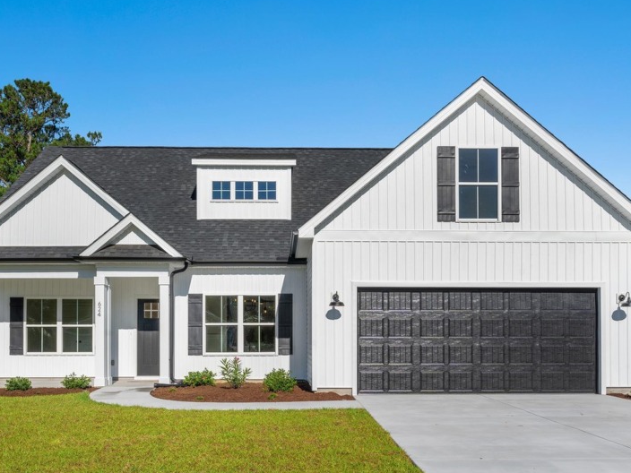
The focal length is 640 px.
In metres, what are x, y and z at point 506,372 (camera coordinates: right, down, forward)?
(4.25, 3.02, 14.38)

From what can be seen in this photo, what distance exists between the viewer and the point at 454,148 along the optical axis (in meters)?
14.5

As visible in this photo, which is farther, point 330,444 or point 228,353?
point 228,353

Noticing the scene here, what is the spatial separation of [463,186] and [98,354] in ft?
31.2

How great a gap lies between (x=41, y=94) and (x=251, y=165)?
20568 millimetres

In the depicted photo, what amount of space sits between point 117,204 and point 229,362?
16.8 ft

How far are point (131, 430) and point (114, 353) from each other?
733 centimetres

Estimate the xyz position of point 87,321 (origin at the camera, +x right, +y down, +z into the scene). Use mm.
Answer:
(-6218, 2309, 17274)

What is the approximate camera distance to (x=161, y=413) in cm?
1154

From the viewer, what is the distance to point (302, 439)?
9315mm

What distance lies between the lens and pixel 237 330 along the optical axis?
16.4 metres

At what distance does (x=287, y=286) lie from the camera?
16624mm

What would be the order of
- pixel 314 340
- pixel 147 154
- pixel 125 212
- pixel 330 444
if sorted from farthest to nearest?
pixel 147 154
pixel 125 212
pixel 314 340
pixel 330 444

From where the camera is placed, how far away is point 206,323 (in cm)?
1639

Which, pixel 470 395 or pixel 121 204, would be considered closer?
pixel 470 395

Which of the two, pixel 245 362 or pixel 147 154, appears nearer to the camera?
pixel 245 362

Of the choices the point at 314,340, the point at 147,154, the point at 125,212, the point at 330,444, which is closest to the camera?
the point at 330,444

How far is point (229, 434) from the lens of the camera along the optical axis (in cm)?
960

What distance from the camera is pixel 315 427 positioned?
10196mm

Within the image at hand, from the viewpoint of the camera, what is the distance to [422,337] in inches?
562

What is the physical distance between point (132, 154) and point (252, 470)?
15451 mm

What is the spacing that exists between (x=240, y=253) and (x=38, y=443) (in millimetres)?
8158

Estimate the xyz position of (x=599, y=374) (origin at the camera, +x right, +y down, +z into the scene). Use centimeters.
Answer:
(629, 305, 1439)
